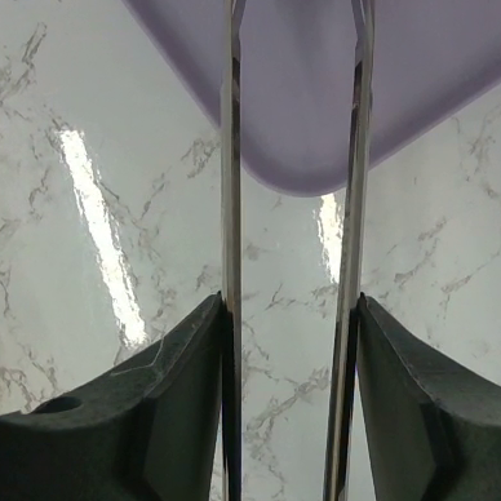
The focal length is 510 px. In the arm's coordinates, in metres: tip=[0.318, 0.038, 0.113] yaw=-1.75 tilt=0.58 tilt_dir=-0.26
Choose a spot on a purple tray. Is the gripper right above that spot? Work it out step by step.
Purple tray: pixel (474, 0)
Going straight down, the gripper lands at: (279, 220)
Gap right in the image: about 0.085 m
Gap up in the image: about 0.099 m
Image right, in the arm's axes = (cos(yaw), sin(yaw)) = (cos(-1.75), sin(-1.75)) = (-0.178, -0.984)
Image up, in the arm's axes = (-sin(yaw), cos(yaw)) = (0.984, -0.178)
Move = gap right * image right + gap up * image up = 0.085 * (-0.178, -0.984) + 0.099 * (0.984, -0.178) = (0.082, -0.101) m
Goal = tip + move = (0.318, 0.038) + (0.082, -0.101) = (0.400, -0.063) m
Distance to move = sqrt(0.082^2 + (-0.101)^2) = 0.130 m
Lined up (within 0.02 m)? 0.130 >= 0.02, so no
